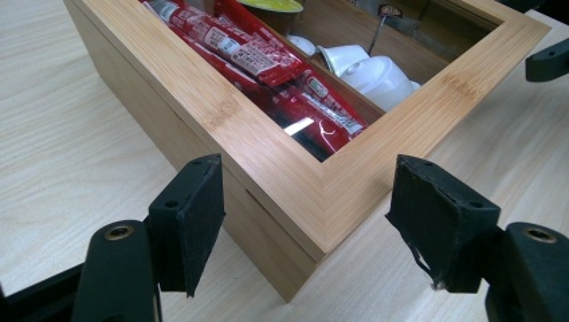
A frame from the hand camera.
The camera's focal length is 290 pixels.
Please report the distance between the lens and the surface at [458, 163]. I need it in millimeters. 230
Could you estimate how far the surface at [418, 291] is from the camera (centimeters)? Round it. 17
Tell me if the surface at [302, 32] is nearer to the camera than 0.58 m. Yes
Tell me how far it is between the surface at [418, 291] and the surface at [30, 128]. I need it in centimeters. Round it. 28
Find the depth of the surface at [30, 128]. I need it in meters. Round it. 0.20
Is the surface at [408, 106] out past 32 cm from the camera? No
